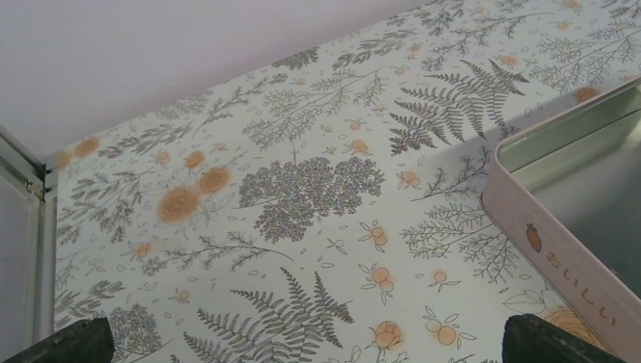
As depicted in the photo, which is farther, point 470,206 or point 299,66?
point 299,66

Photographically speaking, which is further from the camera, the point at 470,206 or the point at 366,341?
the point at 470,206

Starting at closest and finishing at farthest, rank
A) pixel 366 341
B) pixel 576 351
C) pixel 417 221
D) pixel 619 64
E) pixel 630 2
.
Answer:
pixel 576 351, pixel 366 341, pixel 417 221, pixel 619 64, pixel 630 2

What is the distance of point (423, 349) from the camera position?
0.276 meters

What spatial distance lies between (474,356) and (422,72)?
0.282 metres

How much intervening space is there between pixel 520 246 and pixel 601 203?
7.7 cm

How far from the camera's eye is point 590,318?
0.262 metres

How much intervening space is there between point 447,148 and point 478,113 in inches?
2.06

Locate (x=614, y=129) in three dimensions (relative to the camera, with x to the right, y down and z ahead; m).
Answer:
(0.240, -0.042, 0.353)

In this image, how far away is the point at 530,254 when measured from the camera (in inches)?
11.59

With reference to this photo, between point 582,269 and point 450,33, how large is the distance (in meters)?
0.310

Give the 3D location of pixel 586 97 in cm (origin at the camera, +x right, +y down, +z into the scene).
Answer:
(23.8, -7.5, 38.6)

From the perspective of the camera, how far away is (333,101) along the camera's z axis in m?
0.435

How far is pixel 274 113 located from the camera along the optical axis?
1.438 feet

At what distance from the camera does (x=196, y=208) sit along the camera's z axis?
1.234 feet

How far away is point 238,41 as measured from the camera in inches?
18.68

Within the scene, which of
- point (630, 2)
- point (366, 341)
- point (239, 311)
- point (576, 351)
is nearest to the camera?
point (576, 351)

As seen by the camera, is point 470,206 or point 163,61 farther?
point 163,61

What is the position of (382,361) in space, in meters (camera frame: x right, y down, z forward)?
(0.041, 0.119, 0.275)

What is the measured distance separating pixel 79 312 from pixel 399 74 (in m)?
0.375

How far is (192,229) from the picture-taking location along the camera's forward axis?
0.363 meters

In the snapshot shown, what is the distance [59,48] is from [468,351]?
0.453 meters

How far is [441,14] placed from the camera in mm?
495
